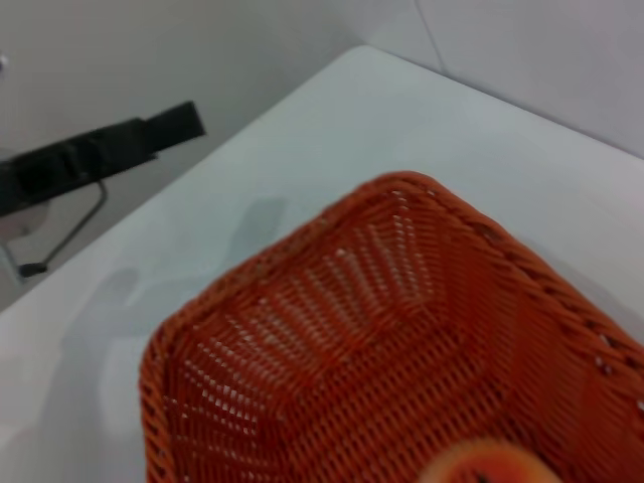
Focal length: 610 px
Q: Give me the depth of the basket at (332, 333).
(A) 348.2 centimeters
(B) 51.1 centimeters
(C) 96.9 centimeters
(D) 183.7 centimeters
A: (B)
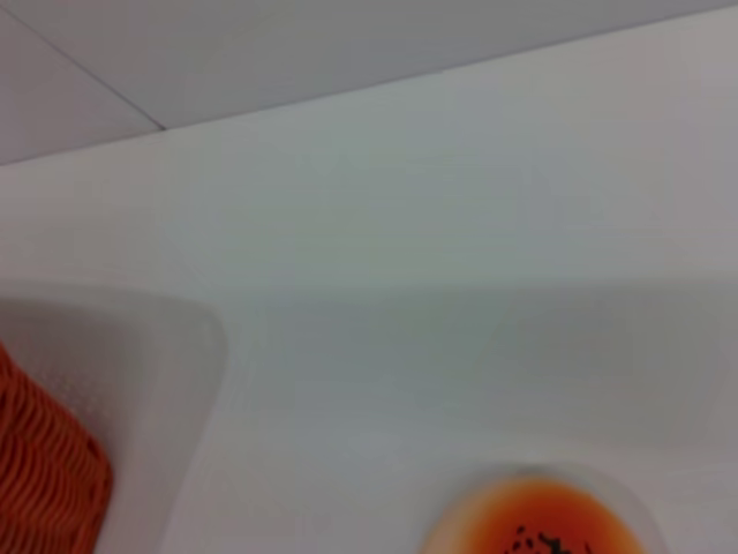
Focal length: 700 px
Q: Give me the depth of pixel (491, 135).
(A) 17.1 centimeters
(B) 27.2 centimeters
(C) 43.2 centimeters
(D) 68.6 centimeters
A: (C)
